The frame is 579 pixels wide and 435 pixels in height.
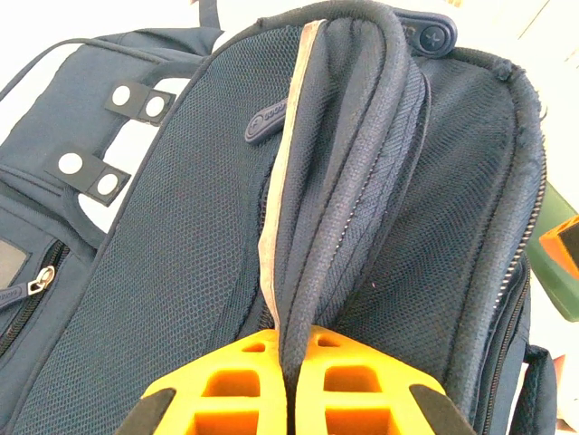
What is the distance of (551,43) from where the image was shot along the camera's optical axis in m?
0.51

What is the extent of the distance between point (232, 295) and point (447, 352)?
0.06 metres

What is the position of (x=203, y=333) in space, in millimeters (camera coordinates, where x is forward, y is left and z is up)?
(109, 26, -37)

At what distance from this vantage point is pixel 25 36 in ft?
1.12

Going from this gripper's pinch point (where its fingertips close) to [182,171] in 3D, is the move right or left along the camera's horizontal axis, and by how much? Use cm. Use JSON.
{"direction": "left", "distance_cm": 3.8}

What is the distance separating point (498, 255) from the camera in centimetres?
7.6

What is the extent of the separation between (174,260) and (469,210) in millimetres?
91

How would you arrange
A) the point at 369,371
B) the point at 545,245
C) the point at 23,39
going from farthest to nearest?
the point at 23,39 → the point at 545,245 → the point at 369,371

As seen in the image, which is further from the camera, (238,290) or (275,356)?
(238,290)

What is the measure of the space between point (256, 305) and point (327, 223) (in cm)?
4.5

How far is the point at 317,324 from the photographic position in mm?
88

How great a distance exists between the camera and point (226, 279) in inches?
4.35

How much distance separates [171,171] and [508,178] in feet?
0.35

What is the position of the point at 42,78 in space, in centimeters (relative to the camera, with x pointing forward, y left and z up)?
(36.8, 25.7, 14.4)

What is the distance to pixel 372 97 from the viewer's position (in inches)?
2.99

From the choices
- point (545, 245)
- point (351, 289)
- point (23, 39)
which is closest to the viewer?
point (351, 289)

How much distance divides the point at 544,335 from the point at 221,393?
326 millimetres

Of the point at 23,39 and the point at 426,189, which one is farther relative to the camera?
the point at 23,39

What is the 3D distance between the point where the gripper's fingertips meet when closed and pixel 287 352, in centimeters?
2.4

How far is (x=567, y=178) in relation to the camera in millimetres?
381

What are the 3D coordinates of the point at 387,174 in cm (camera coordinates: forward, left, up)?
(7.9, -2.3, 0.9)

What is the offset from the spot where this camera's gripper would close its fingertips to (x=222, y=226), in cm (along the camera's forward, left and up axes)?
(2.3, 2.2, 3.1)

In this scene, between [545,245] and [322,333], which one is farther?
[545,245]

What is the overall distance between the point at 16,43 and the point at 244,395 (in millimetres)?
418

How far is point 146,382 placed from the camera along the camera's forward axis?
0.372 feet

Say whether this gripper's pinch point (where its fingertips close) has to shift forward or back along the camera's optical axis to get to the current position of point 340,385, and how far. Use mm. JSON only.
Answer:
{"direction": "back", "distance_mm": 21}

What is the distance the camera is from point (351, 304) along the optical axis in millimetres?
95
